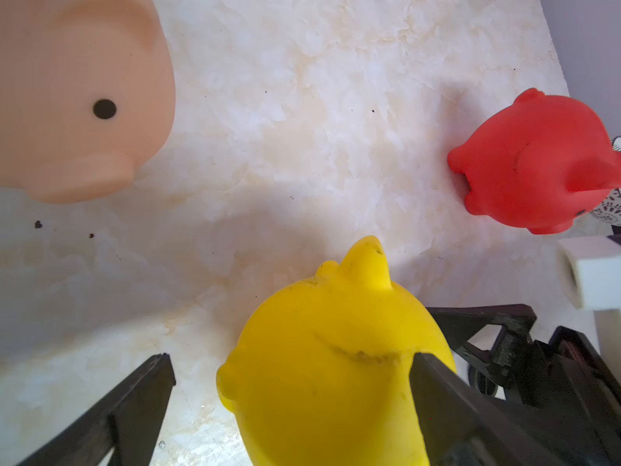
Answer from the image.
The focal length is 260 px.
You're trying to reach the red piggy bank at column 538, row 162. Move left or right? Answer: It's right for the red piggy bank at column 538, row 162.
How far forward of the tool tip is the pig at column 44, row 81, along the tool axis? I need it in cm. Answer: Roughly 2.6 centimeters ahead of the tips.
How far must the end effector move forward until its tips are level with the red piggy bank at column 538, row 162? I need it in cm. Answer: 15.3 centimeters from the fingertips.
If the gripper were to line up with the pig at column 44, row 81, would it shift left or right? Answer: Should be left.
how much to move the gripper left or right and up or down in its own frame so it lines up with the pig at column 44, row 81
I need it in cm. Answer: Move the gripper 7.4 centimeters left and 8.8 centimeters up.
